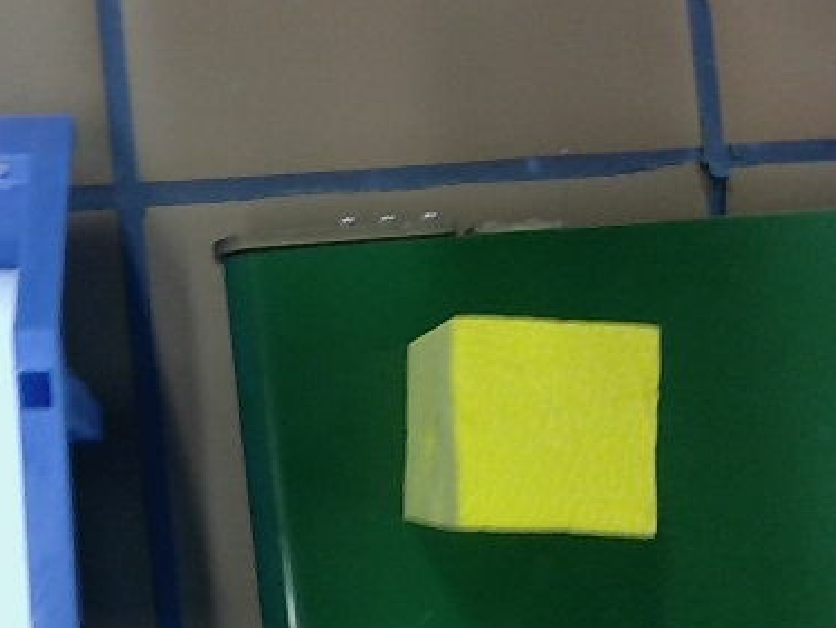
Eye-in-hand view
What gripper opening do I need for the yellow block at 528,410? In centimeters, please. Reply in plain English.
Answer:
For the yellow block at 528,410, the width is 7.5 cm.
